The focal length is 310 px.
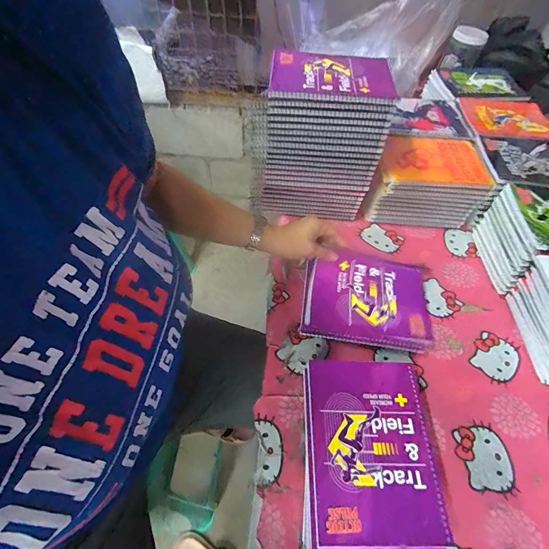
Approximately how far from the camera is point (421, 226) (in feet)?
2.199

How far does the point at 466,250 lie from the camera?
2.110 ft

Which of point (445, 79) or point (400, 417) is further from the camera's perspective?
point (445, 79)

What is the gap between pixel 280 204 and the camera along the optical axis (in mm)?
654

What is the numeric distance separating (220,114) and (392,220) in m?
0.955

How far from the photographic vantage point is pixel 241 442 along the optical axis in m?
0.920

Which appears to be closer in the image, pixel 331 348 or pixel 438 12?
pixel 331 348

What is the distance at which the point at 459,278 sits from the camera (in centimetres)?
60.1

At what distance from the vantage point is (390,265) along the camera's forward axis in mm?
572

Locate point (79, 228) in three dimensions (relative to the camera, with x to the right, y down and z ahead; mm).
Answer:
(-132, -31, 210)

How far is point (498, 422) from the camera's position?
459 mm

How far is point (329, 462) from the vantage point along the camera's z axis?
367 millimetres

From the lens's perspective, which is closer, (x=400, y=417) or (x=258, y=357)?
(x=400, y=417)

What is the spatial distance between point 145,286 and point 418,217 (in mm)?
584

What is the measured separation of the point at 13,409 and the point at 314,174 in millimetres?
541

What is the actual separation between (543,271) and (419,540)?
418 millimetres

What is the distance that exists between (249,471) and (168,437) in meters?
0.629

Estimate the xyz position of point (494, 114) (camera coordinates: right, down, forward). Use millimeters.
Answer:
(522, -378, 737)

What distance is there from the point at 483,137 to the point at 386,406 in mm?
613

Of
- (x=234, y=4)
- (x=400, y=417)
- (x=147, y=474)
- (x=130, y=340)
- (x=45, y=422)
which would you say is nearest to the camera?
(x=45, y=422)

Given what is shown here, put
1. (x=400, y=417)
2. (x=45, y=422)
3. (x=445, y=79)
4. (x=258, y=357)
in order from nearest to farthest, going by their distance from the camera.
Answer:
(x=45, y=422)
(x=400, y=417)
(x=258, y=357)
(x=445, y=79)

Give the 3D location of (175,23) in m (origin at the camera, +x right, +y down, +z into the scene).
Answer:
(-0.339, -0.856, 1.064)

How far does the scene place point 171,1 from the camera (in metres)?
1.023
